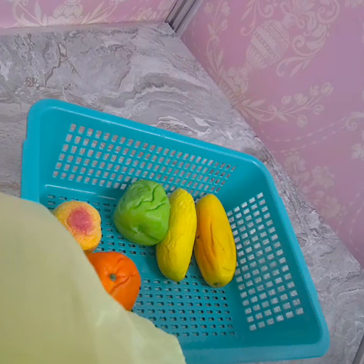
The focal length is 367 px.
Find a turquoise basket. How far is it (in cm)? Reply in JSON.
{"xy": [37, 151], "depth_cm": 35.5}
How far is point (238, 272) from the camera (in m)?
0.531
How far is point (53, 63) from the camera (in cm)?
58.9
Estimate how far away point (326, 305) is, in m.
0.626
